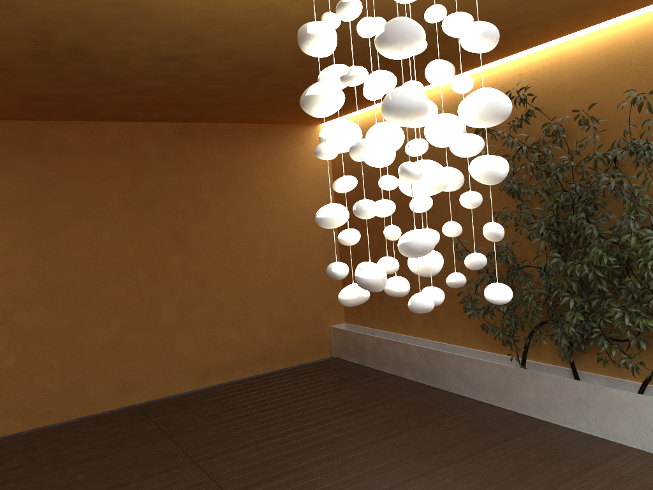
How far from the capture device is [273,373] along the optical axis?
6.73 m

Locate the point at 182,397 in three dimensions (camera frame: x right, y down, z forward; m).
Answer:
(-1.55, 1.64, 6.10)

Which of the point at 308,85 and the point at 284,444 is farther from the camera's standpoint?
the point at 308,85

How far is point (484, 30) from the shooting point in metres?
1.64

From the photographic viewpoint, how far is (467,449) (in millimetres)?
4171

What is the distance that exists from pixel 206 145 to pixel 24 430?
3.46 m

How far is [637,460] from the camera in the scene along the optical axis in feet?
12.4

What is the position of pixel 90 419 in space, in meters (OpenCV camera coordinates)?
(-2.34, 1.73, 5.63)

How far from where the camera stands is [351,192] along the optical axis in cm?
704

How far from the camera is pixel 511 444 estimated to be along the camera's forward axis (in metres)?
4.19

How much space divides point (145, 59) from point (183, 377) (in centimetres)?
367

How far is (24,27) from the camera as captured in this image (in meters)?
3.13

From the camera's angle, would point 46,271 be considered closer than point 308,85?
No

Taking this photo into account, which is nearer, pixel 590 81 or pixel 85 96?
pixel 590 81

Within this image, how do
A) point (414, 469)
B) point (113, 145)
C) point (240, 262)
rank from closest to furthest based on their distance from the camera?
point (414, 469) < point (113, 145) < point (240, 262)

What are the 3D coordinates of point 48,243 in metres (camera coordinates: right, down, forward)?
(-2.75, -0.02, 5.61)

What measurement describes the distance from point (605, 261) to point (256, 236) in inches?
160

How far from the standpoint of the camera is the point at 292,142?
7053 mm

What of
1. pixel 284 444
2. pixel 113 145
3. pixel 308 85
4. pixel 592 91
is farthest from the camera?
pixel 113 145

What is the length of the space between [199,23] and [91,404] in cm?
420

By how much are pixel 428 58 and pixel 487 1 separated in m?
1.17

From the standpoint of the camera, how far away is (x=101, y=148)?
5867 millimetres

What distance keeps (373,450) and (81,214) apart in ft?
12.2
